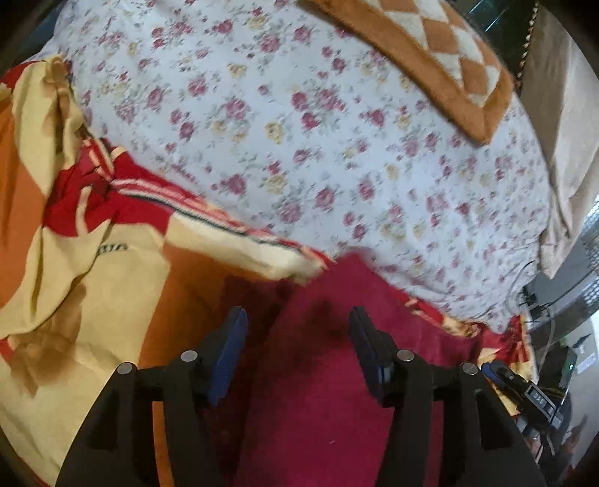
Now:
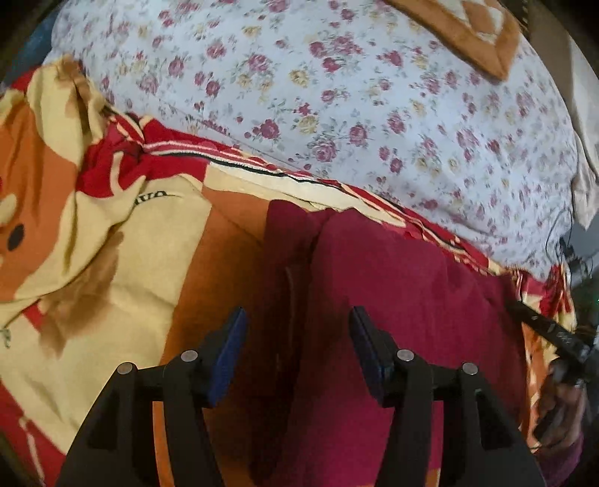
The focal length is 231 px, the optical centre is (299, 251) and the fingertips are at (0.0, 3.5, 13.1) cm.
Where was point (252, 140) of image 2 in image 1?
[218, 193]
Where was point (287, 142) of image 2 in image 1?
[252, 200]
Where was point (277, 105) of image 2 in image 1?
[247, 160]
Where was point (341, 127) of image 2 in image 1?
[309, 190]
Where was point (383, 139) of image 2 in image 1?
[350, 205]
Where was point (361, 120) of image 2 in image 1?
[330, 183]
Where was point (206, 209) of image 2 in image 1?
[165, 270]
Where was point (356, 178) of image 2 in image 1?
[318, 241]
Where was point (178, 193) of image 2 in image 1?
[139, 248]
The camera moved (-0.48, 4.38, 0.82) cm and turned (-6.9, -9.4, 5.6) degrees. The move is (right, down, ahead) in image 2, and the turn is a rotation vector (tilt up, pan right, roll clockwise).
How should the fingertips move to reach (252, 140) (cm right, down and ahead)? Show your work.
Match in image 1: (218, 193)
Lens distortion: too large to triangulate
Depth by eye ≈ 26.5 cm
Right of the camera ≈ -6.0 cm
Down from the camera ≈ -14.1 cm
From the fingertips = (right, down, depth) - fingertips = (-6.0, -14.1, 26.5) - (0.0, 3.5, 13.1) = (-6.0, -17.6, 13.4) cm
Would closing now pinch that exact spot? no
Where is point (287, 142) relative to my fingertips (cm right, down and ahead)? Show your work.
Match in image 1: (252, 200)
Lens distortion: too large to triangulate
Depth by eye ≈ 26.7 cm
Right of the camera ≈ -1.6 cm
Down from the camera ≈ -13.7 cm
From the fingertips = (right, down, depth) - fingertips = (-1.6, -13.7, 26.7) - (0.0, 3.5, 13.1) = (-1.6, -17.2, 13.6) cm
Would closing now pinch that exact spot? no
